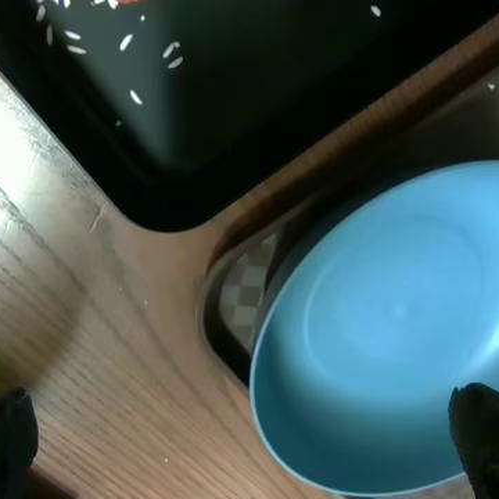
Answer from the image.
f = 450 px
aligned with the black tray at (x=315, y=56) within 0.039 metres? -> no
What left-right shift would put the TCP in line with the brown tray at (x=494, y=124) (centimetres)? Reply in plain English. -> The TCP must translate sideways to align with the brown tray at (x=494, y=124), by 13.4 centimetres right.
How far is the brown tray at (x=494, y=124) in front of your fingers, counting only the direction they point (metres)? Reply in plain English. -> The approach-axis offset between the TCP and the brown tray at (x=494, y=124) is 0.170 metres.
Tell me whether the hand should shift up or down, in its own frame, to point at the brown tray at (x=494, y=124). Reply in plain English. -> To aim directly at the brown tray at (x=494, y=124), the end effector must shift, in its own frame, up.
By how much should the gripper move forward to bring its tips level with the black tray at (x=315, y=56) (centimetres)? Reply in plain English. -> Projected onto the approach axis, the distance from the fingertips to the black tray at (x=315, y=56) comes to 14.9 centimetres.
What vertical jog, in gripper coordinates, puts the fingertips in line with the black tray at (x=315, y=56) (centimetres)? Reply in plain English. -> In the gripper frame, the vertical correction needed to align with the black tray at (x=315, y=56) is 6.2 centimetres up.
